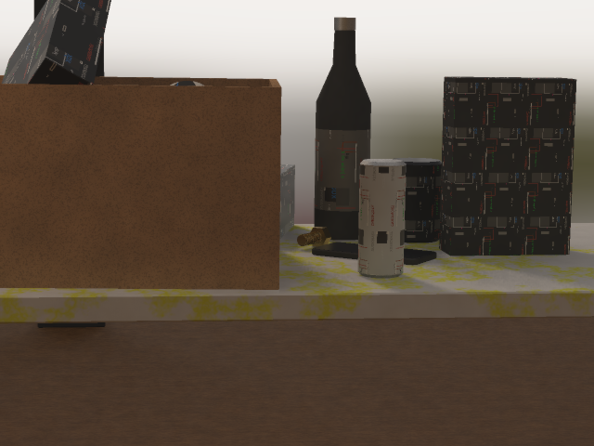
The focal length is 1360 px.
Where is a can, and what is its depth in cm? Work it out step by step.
Pixel: (422, 200)
Edges: (418, 158), (418, 242)
Size in pixels = 242 - 158 = 84 px
Actual size ≈ 11.4 cm
Distance from the camera = focal length · actual size / size in pixels = 1360 · 11.4 / 84 = 184.6 cm
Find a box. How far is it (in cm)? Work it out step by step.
Pixel: (507, 165)
Edges: (505, 254), (510, 77)
Size in pixels = √((510 - 505)² + (254 - 77)²) = 177 px
Actual size ≈ 22.6 cm
Distance from the camera = focal length · actual size / size in pixels = 1360 · 22.6 / 177 = 173.6 cm
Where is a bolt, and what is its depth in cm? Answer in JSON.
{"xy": [315, 237], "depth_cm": 177.3}
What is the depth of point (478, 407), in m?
4.047
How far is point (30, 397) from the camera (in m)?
4.092
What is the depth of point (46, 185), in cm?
145.7
